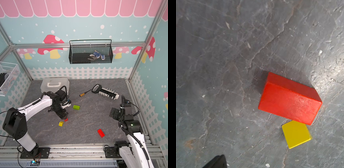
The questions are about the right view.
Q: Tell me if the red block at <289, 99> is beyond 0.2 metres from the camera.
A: Nope.
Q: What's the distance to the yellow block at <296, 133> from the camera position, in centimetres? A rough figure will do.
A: Roughly 16 centimetres.
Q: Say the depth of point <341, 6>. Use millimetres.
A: Roughly 115 millimetres.
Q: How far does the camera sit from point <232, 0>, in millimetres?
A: Roughly 129 millimetres.
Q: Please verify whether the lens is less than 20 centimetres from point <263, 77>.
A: Yep.
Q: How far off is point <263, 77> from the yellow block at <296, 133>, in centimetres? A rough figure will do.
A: Roughly 8 centimetres.
